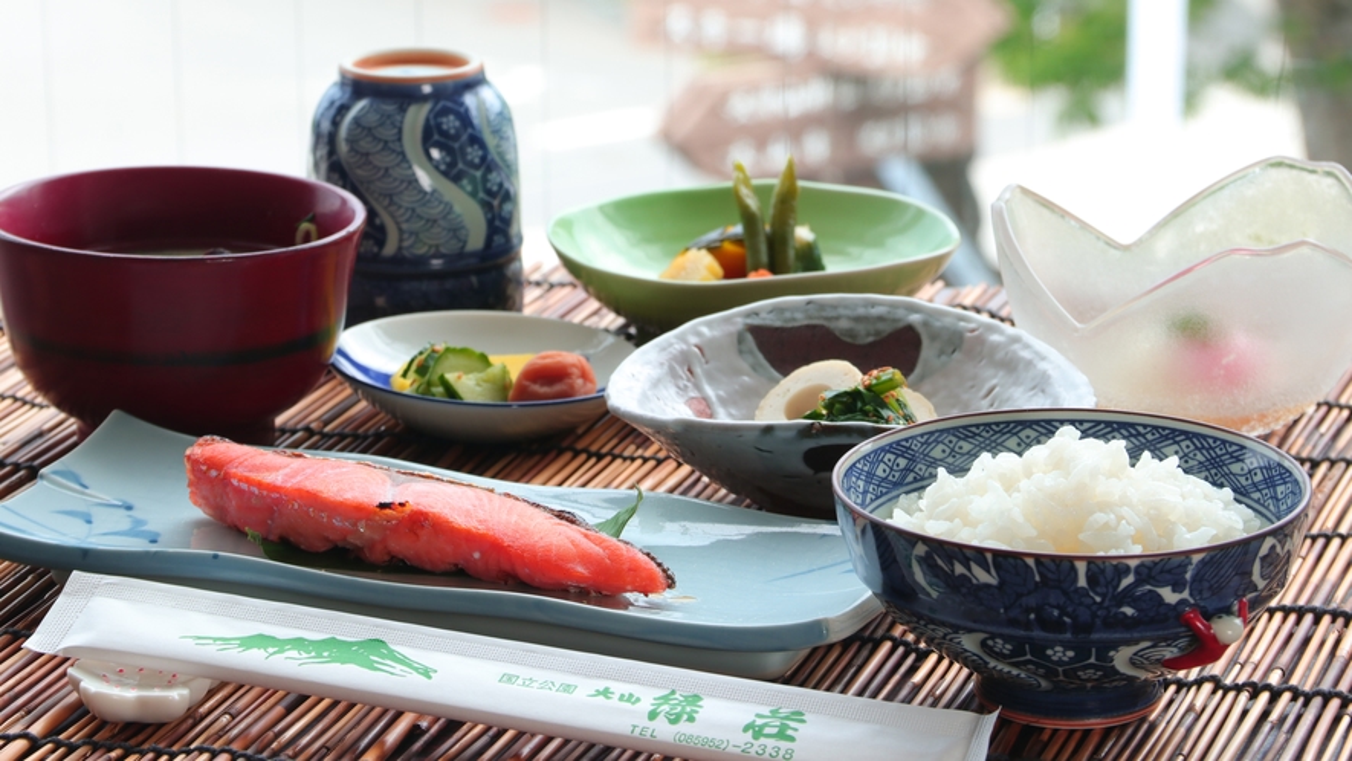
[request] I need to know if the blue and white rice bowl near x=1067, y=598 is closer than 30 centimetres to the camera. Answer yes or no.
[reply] No
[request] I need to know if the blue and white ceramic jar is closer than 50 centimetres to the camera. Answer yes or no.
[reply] No
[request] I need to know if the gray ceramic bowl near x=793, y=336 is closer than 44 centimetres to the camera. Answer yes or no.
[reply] No
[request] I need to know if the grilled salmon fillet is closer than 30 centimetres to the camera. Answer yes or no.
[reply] No
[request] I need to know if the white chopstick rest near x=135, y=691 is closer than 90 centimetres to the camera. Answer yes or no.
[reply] Yes
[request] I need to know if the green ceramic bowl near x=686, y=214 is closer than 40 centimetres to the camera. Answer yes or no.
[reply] No
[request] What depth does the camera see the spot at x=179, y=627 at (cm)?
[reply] Approximately 53.1 centimetres
